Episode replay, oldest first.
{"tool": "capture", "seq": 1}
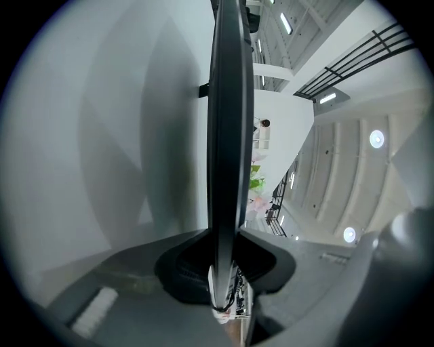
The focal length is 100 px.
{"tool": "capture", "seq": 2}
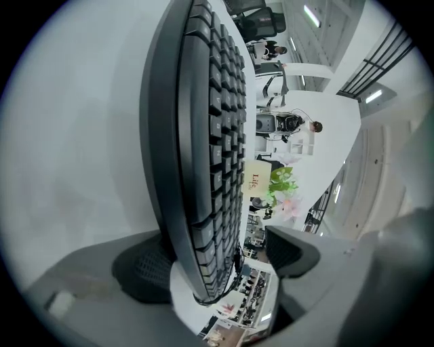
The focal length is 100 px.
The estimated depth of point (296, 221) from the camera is 3.6 meters.
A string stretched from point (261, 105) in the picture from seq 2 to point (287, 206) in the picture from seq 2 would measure 2.9 meters.
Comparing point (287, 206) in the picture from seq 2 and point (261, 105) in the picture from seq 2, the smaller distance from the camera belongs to point (287, 206) in the picture from seq 2.
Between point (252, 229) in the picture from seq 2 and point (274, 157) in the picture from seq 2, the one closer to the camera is point (274, 157) in the picture from seq 2.
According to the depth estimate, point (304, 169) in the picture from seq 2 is 2.4 meters from the camera.
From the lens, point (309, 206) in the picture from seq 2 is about 2.5 meters away.
